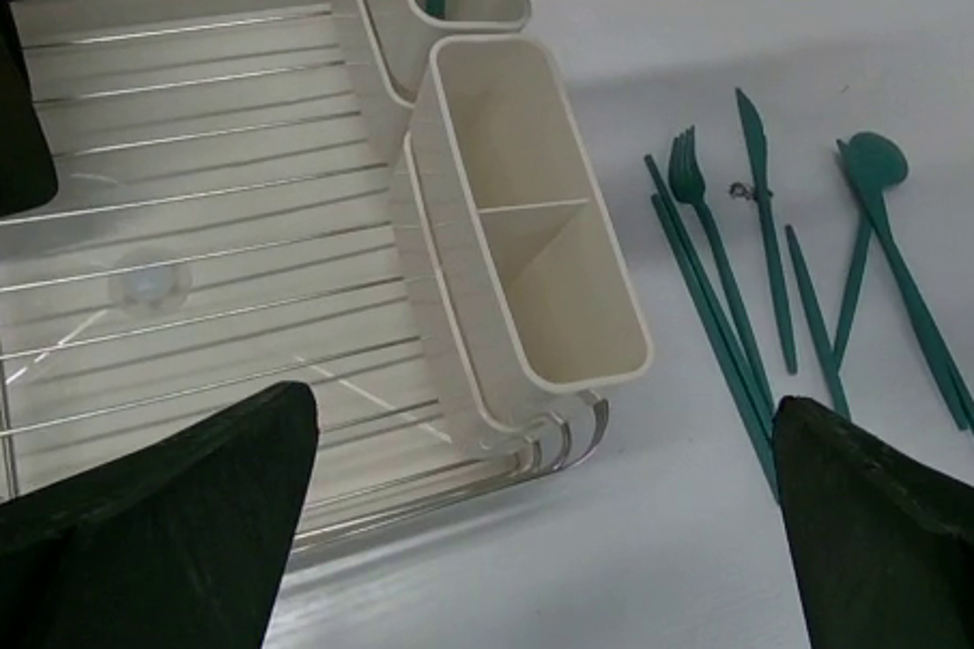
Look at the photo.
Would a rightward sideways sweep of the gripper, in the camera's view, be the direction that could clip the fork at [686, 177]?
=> Yes
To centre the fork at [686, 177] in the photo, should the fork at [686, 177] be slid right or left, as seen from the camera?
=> Left
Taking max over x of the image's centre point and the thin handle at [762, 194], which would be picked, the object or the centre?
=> The object
